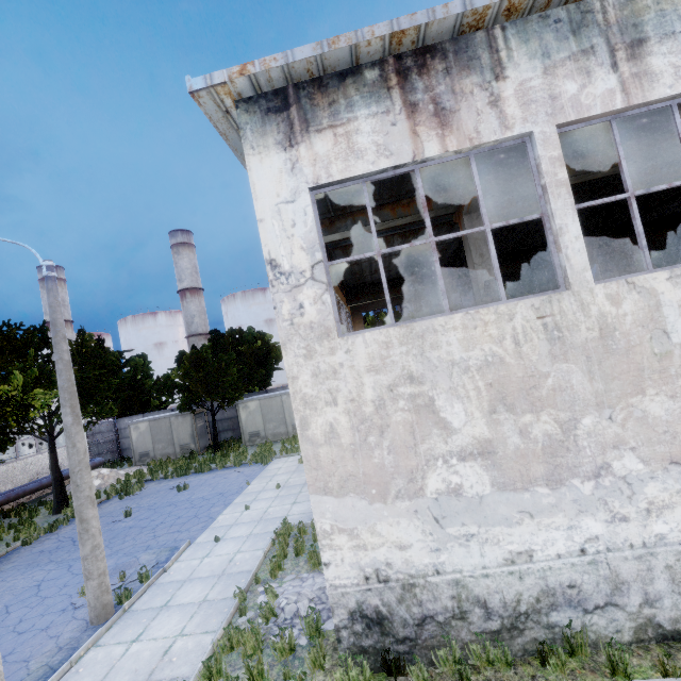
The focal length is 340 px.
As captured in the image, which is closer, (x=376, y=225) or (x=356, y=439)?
(x=356, y=439)

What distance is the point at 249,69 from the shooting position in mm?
5578

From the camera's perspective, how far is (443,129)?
5.63m

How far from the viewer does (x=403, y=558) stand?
17.9 ft

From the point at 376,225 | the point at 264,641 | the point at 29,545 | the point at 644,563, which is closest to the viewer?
the point at 644,563

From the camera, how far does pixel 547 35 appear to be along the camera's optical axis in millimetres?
5504

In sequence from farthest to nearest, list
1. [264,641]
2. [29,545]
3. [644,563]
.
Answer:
1. [29,545]
2. [264,641]
3. [644,563]

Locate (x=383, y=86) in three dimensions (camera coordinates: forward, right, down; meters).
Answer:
(5.77, 0.73, -4.30)

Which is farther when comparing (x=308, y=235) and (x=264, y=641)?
(x=264, y=641)

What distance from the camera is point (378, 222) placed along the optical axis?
28.3 feet

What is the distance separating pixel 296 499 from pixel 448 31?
14.1m

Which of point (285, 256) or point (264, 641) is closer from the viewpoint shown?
point (285, 256)

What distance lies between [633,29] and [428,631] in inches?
395

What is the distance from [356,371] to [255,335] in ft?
88.9

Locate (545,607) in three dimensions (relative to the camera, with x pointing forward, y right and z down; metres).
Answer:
(5.21, 3.13, 4.08)

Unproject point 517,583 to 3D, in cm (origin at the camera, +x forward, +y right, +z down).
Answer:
(527, 274, 376)

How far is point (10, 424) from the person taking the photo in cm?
1435

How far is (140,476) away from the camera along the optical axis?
21891 millimetres

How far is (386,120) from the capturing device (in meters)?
5.74

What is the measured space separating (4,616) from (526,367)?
569 inches

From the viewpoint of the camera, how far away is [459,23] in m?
5.43

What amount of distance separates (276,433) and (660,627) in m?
22.6

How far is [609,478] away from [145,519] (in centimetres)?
1643
